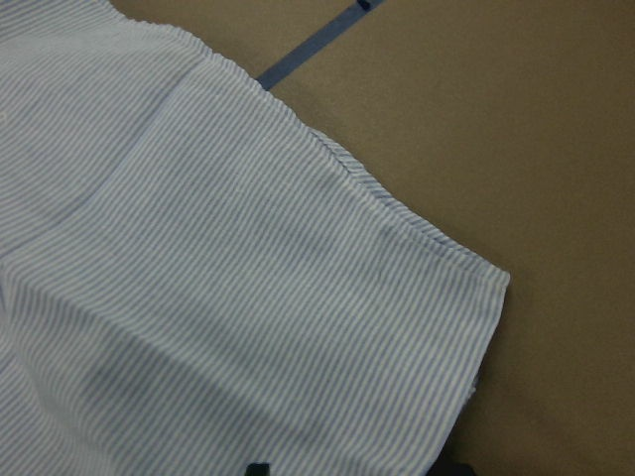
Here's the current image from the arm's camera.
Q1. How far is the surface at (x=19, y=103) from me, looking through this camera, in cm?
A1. Roughly 20.7 centimeters.

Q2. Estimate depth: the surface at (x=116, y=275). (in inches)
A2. Estimated at 7.0 inches.

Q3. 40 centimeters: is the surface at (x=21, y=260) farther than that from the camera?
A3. no

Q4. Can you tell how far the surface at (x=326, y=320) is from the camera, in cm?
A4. About 16.9 centimeters from the camera.

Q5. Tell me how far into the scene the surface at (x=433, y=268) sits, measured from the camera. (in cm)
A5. Approximately 17.4 centimeters.

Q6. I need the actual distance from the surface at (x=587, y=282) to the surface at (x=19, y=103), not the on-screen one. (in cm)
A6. Looks like 24.8 centimeters.

